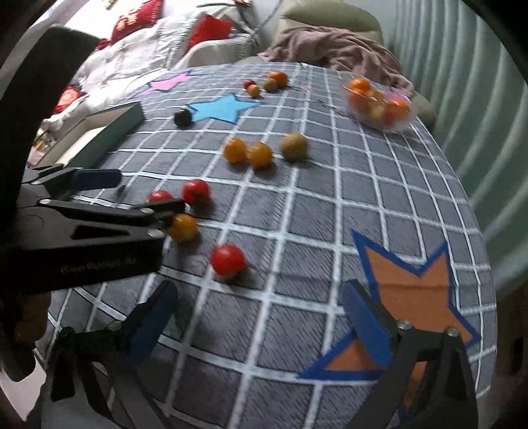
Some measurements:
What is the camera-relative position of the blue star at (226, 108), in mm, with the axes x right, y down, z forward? [-48, -173, 260]
